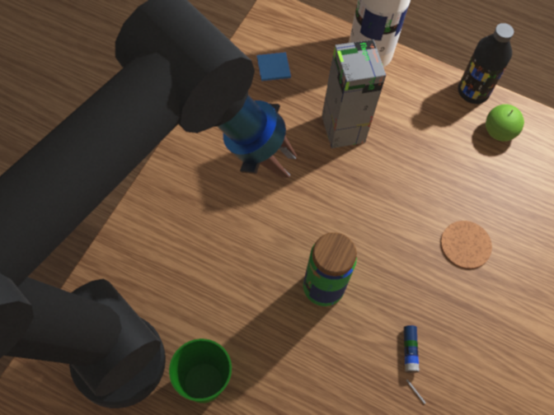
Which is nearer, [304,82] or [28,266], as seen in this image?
[28,266]

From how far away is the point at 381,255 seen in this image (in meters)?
1.144

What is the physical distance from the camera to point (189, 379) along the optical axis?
3.410 ft

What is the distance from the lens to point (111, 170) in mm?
652

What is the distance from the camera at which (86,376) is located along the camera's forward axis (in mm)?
871

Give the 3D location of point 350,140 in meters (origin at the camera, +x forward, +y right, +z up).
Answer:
(1.217, 0.130, 0.118)

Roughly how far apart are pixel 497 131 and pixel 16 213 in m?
0.881

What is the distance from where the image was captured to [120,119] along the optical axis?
0.660 m

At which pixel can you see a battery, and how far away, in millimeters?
[410, 349], 1057 millimeters

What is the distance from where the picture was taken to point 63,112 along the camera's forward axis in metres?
2.162

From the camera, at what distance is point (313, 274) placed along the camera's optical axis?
1.005 m

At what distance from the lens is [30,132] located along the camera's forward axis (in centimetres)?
212.6

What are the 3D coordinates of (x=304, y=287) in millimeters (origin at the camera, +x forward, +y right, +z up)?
(1092, 43, -126)

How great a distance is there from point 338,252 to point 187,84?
382 millimetres

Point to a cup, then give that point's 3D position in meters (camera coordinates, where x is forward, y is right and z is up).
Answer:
(200, 370), at (1.046, -0.114, -0.244)

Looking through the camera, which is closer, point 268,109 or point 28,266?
point 28,266

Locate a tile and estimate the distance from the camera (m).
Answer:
(274, 67), 1.292 m

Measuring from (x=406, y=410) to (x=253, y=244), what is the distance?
35.4 cm

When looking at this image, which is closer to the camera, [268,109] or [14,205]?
[14,205]

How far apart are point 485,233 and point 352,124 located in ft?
0.952
